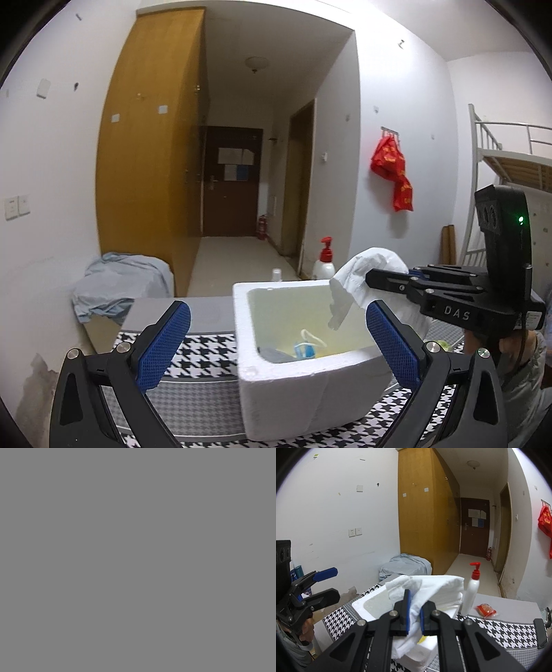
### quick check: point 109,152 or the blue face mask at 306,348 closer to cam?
the blue face mask at 306,348

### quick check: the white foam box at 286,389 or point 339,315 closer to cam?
the white foam box at 286,389

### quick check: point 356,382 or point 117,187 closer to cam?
point 356,382

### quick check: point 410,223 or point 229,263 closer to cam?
point 410,223

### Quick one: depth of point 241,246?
345.4 cm

